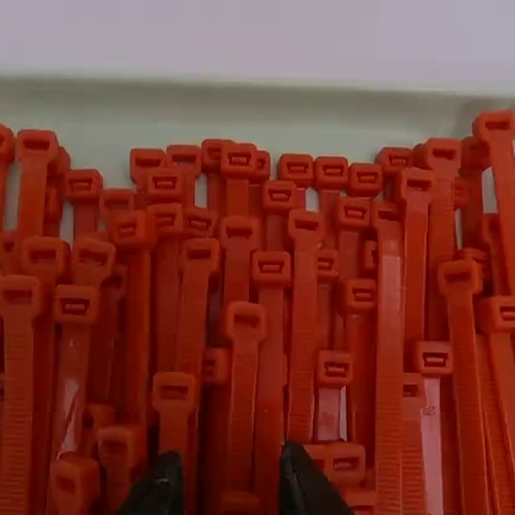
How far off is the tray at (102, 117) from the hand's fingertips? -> It measures 9.8 cm.
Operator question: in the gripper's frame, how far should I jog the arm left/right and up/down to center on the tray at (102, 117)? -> Shift 3.6 cm left and 6.0 cm up.
